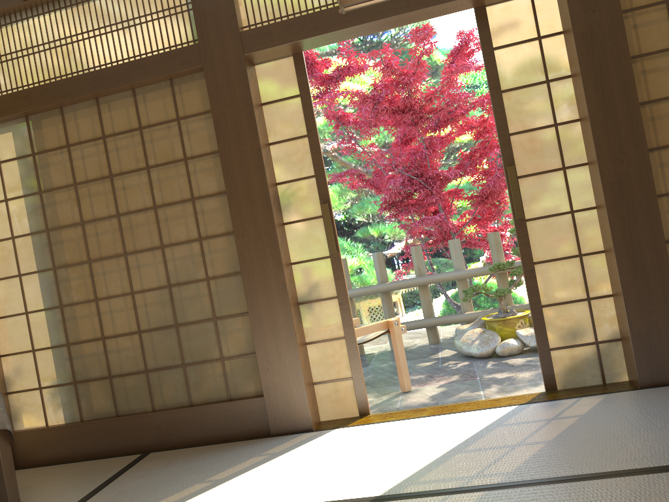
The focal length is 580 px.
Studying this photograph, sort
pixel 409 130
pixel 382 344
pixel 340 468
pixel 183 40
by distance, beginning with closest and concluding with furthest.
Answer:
1. pixel 340 468
2. pixel 183 40
3. pixel 409 130
4. pixel 382 344

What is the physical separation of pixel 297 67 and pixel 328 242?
1083 millimetres

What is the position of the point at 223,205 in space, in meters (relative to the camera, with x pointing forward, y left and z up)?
(3.53, 0.67, 0.28)

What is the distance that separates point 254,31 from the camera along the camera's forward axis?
3.37 metres

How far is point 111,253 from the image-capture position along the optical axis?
367cm

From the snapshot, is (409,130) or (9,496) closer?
(9,496)

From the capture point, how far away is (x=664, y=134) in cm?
307

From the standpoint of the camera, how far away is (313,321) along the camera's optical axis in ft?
11.7

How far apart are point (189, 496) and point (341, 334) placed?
127cm

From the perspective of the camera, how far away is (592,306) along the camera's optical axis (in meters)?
3.26

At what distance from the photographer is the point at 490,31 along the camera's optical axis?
10.9 feet

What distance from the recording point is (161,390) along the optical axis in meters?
3.63

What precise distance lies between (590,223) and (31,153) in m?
3.47

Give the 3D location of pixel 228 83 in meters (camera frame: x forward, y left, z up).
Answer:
(3.40, 0.62, 0.98)

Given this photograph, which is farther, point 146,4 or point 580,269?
point 146,4

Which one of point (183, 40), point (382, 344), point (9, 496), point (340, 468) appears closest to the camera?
point (340, 468)

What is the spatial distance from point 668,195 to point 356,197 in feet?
21.8

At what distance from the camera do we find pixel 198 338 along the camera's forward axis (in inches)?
141

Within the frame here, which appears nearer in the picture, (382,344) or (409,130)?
(409,130)

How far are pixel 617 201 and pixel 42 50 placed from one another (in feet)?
11.7

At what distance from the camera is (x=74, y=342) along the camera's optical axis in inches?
147

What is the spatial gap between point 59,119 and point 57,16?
2.16 feet

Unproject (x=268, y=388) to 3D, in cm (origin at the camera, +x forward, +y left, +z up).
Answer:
(341, 39, -81)
